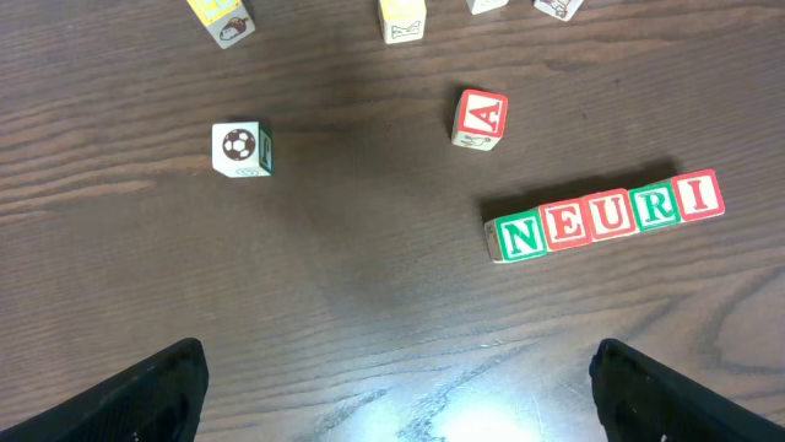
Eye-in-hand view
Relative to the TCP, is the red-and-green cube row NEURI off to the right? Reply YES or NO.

YES.

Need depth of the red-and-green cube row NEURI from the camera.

The depth is 0.257 m.

